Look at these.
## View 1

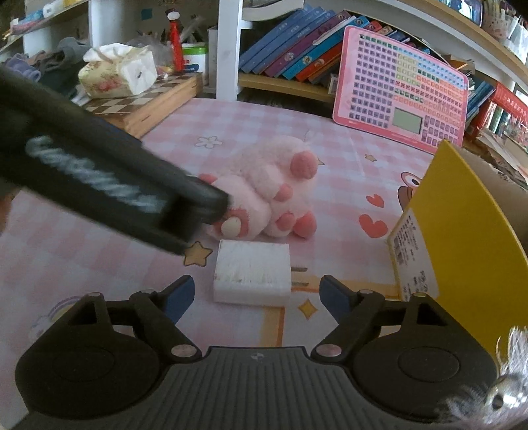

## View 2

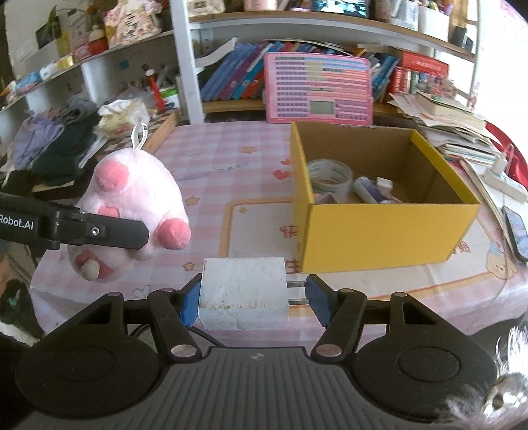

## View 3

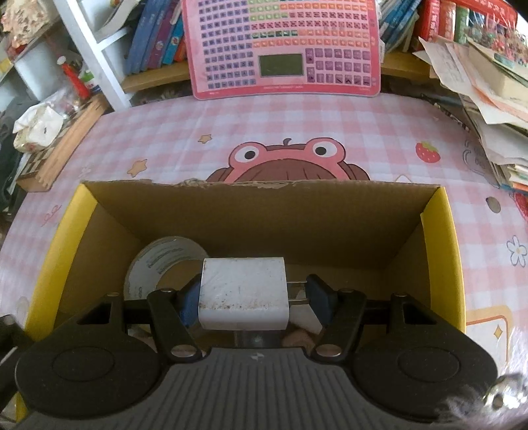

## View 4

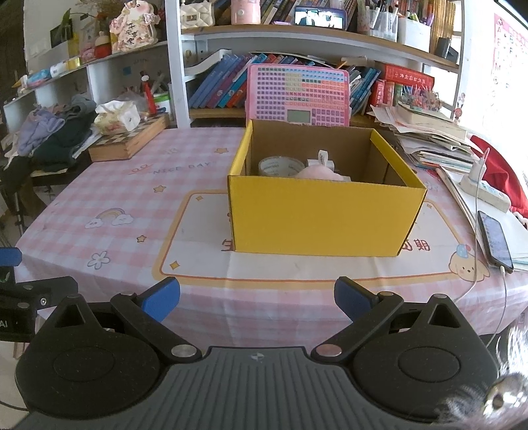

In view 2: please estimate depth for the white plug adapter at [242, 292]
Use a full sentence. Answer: The estimated depth of the white plug adapter at [242, 292] from the camera is 120 millimeters.
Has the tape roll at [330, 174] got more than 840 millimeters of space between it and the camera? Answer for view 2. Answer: No
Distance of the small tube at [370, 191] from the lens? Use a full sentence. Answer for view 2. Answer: The camera is separated from the small tube at [370, 191] by 375 millimeters.
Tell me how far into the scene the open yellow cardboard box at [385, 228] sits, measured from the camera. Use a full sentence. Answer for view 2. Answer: Seen from the camera, the open yellow cardboard box at [385, 228] lies at a depth of 246 millimeters.
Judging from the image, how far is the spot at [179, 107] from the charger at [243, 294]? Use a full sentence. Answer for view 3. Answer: Going straight from the spot at [179, 107] to the charger at [243, 294] covers 388 millimeters.
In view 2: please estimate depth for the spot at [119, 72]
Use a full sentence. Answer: The spot at [119, 72] sits 798 millimeters from the camera.
